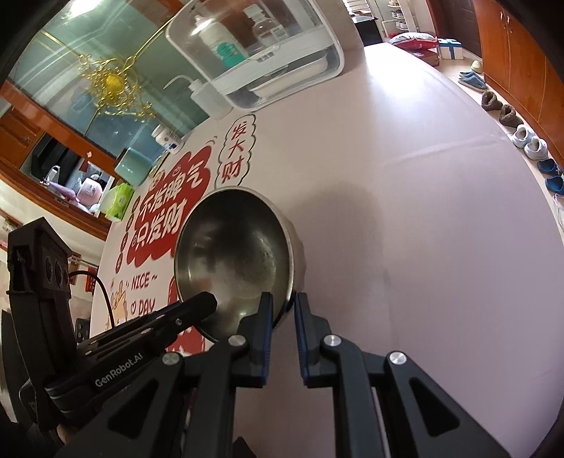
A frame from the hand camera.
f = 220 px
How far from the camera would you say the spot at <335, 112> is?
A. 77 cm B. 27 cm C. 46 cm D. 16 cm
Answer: B
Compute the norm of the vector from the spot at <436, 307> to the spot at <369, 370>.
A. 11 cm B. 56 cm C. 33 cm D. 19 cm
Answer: A
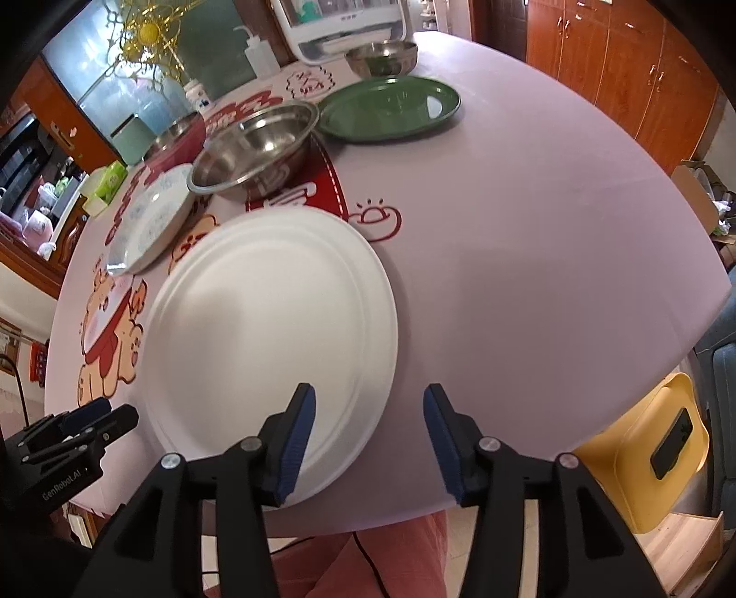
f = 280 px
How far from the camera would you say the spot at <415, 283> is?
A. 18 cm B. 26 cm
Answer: A
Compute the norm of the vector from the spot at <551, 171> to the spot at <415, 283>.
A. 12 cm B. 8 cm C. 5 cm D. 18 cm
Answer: D
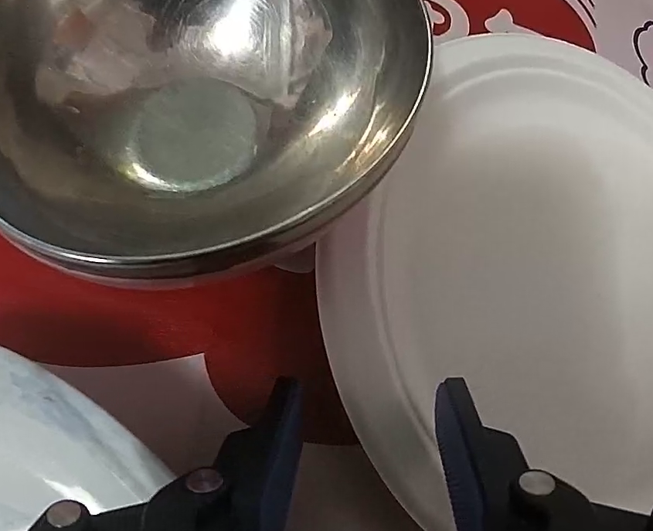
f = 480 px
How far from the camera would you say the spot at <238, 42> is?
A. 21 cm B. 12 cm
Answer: B
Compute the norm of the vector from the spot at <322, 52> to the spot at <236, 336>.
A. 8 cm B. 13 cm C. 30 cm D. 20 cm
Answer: A
